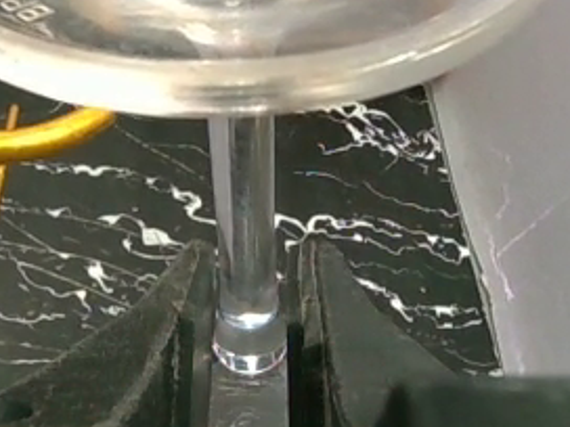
<question>Compared with point (566, 323), is point (346, 317) closer to the camera?</question>
<answer>Yes.</answer>
<question>Which object, point (151, 166) or point (28, 243), has more distance to the camera?</question>
<answer>Point (151, 166).</answer>
<question>Give the depth of point (91, 388) relative to the camera.</question>
<answer>80 mm.</answer>
